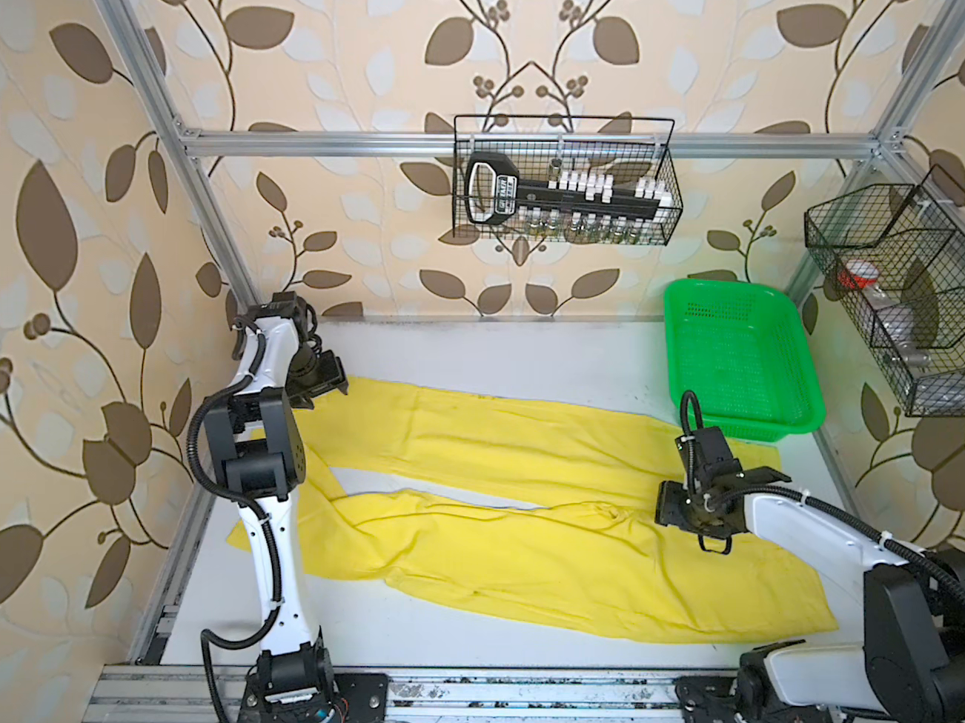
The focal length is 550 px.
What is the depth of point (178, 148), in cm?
93.1
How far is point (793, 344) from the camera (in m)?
1.08
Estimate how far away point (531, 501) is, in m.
0.94
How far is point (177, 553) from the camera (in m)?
0.94
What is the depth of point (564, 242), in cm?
112.8
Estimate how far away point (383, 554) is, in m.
0.90
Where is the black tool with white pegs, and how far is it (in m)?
(495, 193), 0.861 m
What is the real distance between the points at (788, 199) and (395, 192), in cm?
74.2
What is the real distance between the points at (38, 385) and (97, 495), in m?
0.18
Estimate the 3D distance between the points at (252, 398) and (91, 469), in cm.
30.1
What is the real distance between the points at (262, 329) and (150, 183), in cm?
37.4
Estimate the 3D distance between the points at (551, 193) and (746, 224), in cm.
47.5
